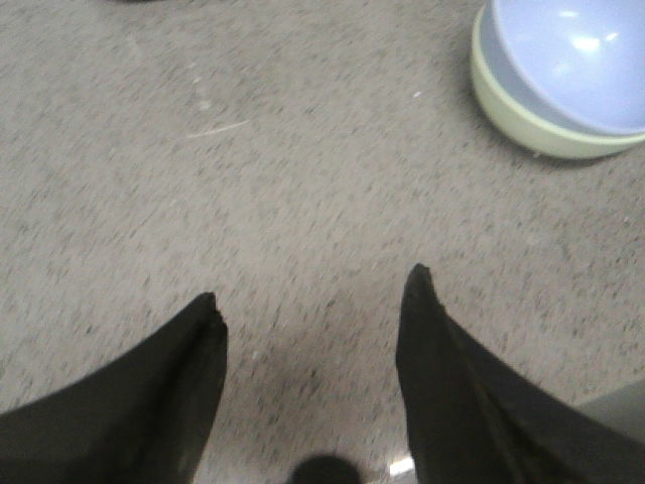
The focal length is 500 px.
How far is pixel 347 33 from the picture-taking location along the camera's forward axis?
37.8cm

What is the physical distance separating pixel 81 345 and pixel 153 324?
0.130ft

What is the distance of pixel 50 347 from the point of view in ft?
0.908

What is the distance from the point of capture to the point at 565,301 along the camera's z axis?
298 millimetres

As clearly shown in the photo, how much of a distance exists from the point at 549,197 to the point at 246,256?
200 mm

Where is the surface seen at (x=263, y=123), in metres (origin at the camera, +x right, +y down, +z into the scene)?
(-0.041, -0.067, 0.341)

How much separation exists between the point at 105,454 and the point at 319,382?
0.727 ft

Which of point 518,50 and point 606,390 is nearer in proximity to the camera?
point 606,390

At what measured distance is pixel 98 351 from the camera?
27.7cm

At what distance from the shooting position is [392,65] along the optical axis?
36.7 centimetres

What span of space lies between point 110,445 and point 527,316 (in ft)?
0.899

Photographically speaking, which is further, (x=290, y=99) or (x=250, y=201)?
(x=290, y=99)

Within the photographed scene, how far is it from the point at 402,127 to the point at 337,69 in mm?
67

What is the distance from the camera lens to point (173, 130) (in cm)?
33.7

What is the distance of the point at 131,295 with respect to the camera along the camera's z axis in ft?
0.952

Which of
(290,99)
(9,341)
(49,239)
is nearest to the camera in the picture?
(9,341)

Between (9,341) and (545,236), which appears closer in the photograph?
(9,341)

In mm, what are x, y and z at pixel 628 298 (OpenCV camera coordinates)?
(182, 46, 300)

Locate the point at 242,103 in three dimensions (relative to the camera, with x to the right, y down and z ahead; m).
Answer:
(-0.056, -0.083, 0.347)

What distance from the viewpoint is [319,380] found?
10.82 inches

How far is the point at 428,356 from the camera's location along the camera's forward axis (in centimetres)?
10.5

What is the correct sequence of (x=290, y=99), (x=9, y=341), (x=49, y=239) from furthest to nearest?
(x=290, y=99) > (x=49, y=239) > (x=9, y=341)

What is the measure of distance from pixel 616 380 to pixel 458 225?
0.122 m
